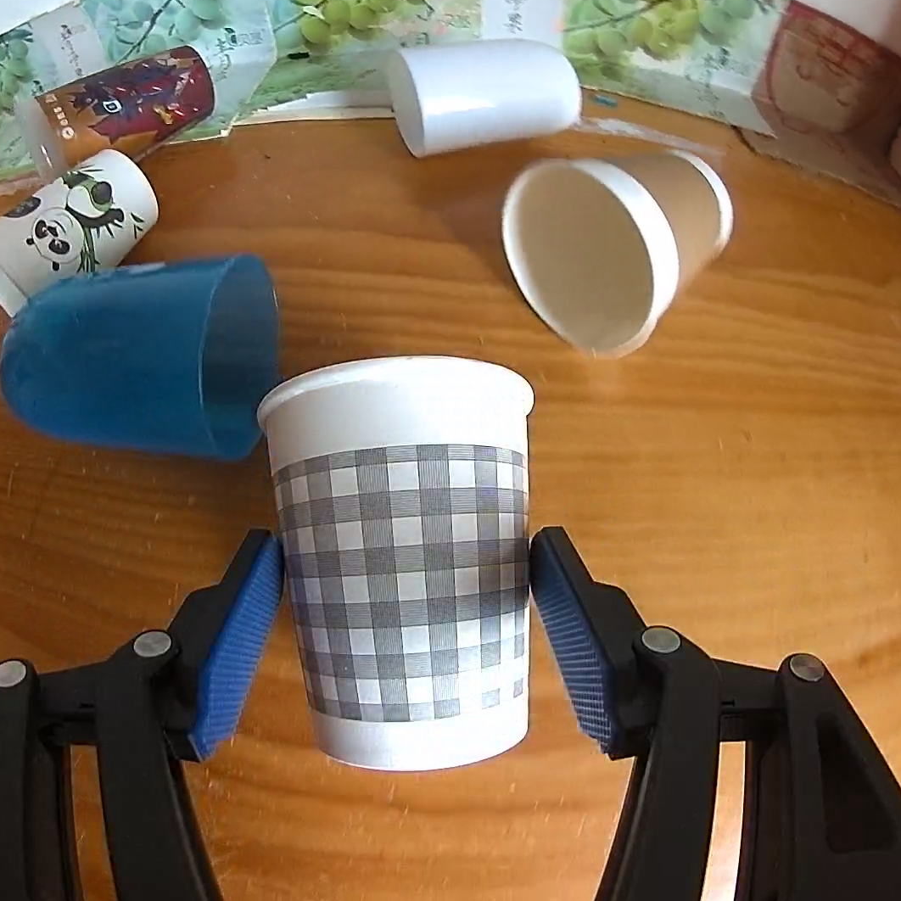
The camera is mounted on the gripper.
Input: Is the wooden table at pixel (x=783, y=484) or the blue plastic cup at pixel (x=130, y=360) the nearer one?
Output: the blue plastic cup
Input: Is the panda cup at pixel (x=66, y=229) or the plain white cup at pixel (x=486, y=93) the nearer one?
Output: the panda cup
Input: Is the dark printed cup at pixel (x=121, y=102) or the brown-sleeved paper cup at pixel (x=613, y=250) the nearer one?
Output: the brown-sleeved paper cup
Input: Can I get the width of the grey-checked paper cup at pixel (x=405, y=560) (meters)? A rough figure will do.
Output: 0.05 m
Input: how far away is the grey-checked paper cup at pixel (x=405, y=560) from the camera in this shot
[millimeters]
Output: 97 mm
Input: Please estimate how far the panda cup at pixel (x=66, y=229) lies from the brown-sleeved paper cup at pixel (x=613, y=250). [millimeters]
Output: 219 mm
